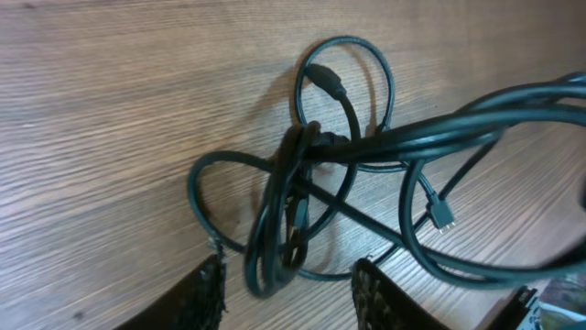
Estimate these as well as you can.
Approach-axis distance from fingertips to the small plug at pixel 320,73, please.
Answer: The forward distance from the fingertips along the gripper's axis to the small plug at pixel 320,73 is 171 millimetres.
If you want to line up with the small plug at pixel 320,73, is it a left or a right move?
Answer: In the photo, the small plug at pixel 320,73 is found to the right of the gripper.
